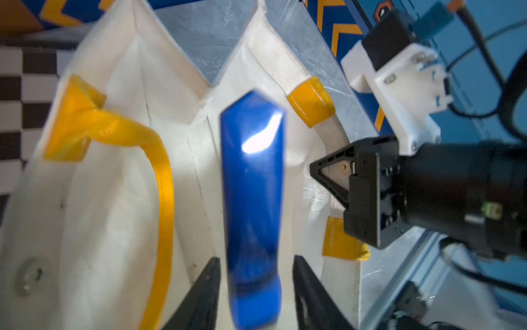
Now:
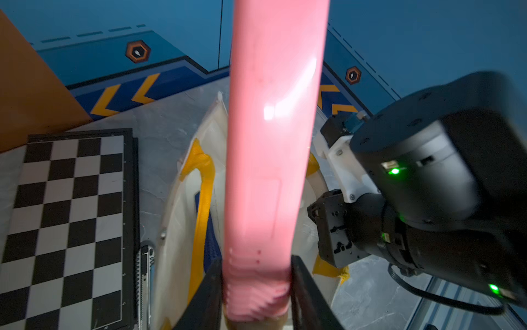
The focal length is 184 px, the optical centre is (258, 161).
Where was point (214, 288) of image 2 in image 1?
on the gripper
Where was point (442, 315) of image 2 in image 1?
[421, 272]
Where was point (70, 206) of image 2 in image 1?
[20, 137]
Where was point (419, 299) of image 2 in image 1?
[404, 258]
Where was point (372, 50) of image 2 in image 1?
out of view
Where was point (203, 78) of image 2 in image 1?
out of view
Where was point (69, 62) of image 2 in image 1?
out of view
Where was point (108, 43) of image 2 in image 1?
out of view
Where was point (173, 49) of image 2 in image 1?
out of view
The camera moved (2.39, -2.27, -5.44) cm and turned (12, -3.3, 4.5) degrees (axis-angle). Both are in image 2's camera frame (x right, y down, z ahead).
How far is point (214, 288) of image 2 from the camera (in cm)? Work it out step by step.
In image 1: it moves with the camera, so can't triangulate
Depth ≈ 7.7 cm
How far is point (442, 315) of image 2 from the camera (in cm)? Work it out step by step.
In image 1: (421, 272)
Lens distortion: small, but non-square pixels can throw off triangulation
Depth ≈ 42.4 cm
